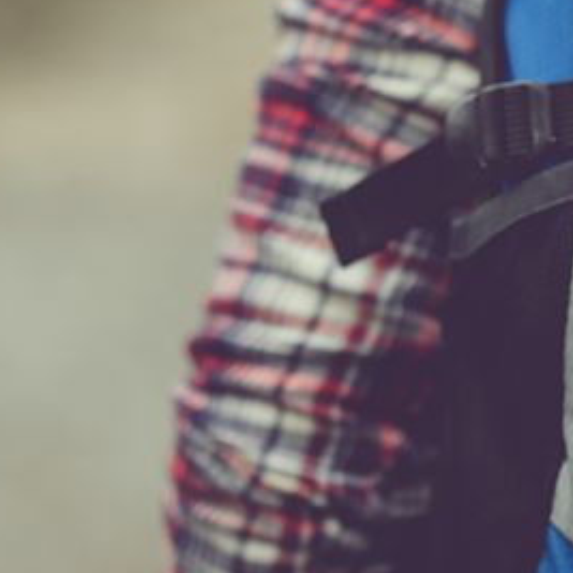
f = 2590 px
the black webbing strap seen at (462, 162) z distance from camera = 92.5 cm.
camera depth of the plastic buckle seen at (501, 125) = 89.6 cm.
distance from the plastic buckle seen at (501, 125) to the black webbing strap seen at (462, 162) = 3.4 cm.
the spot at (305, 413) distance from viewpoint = 99.5 cm.
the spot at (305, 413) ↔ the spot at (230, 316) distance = 5.0 cm.
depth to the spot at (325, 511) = 100.8 cm.
